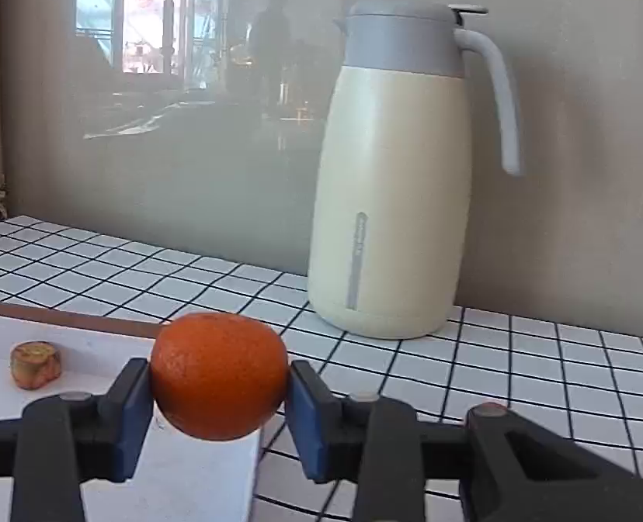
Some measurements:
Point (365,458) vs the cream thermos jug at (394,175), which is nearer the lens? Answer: point (365,458)
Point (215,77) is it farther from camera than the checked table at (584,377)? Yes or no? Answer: Yes.
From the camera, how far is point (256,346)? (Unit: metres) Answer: 0.130
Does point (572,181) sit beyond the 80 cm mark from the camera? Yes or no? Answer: No.
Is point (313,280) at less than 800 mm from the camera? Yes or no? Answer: Yes.
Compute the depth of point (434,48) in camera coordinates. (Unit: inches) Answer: 16.4
